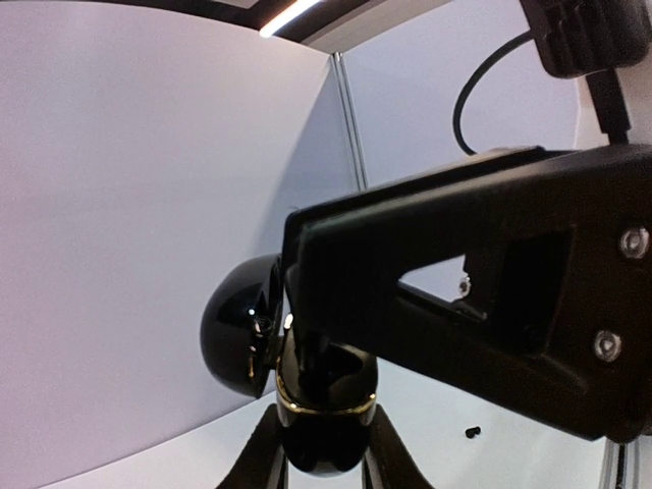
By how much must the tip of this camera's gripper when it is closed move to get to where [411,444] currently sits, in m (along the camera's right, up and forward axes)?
(0.144, -0.285, 0.399)

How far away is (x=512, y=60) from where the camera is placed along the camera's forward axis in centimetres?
70.6

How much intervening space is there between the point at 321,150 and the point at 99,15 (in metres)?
0.688

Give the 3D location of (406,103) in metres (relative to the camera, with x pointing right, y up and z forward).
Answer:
(0.243, 0.395, 0.940)

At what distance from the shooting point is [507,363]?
0.172 ft

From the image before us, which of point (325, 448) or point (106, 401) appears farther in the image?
point (106, 401)

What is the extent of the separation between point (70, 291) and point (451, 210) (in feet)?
2.123

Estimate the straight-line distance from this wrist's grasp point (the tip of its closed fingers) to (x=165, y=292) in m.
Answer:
0.620

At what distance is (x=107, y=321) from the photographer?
537mm

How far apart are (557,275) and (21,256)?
667 millimetres

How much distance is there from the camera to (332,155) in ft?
3.342

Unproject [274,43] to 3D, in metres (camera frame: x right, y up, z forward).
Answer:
(-0.137, 0.552, 0.870)

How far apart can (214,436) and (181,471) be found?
119 mm

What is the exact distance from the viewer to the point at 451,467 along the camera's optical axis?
0.413 metres

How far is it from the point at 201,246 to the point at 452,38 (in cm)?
83.4

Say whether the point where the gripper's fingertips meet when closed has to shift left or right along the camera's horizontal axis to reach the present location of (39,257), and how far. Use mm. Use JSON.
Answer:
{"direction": "left", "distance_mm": 483}

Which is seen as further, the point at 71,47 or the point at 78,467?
the point at 71,47

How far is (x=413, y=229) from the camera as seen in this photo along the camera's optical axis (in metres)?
0.049

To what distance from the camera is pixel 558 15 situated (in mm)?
71

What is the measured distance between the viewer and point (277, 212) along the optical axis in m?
0.849

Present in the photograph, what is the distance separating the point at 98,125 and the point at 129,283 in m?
0.306

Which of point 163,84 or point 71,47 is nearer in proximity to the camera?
point 71,47

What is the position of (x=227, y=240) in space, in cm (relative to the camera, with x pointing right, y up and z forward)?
(-20.9, -0.4, 74.1)

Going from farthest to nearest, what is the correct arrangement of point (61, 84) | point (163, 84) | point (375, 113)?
point (375, 113), point (163, 84), point (61, 84)

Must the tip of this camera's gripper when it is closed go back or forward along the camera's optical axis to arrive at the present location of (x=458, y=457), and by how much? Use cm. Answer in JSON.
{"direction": "forward", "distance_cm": 33.6}

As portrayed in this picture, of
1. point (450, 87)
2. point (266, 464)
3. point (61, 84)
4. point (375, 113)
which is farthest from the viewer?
point (375, 113)

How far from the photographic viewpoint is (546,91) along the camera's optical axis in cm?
66.8
